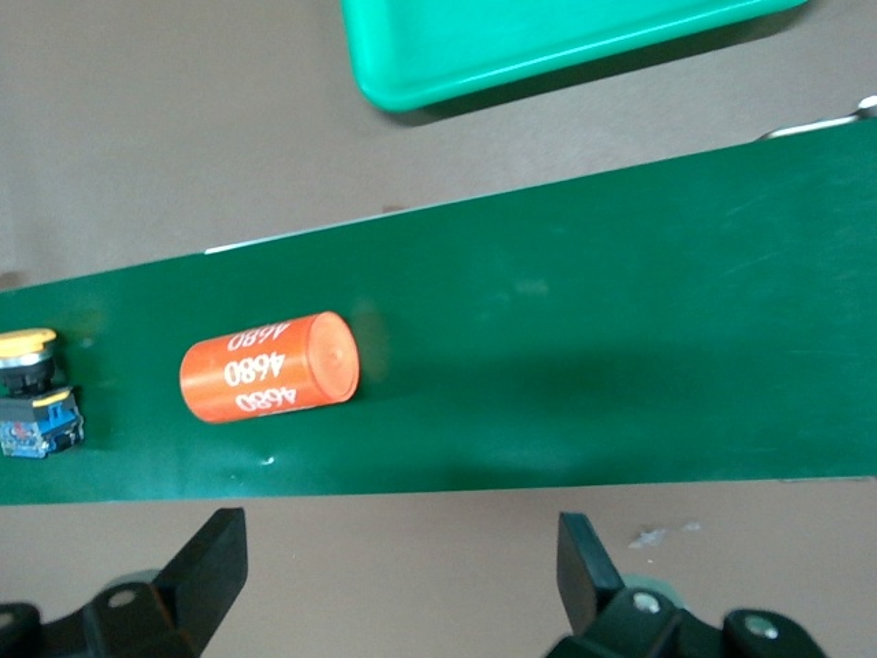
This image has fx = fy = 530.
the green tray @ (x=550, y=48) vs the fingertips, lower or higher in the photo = higher
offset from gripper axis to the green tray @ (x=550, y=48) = right by 0.07 m, then up by 0.20 m
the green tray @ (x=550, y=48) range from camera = 0.29 m
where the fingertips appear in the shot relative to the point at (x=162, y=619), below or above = above
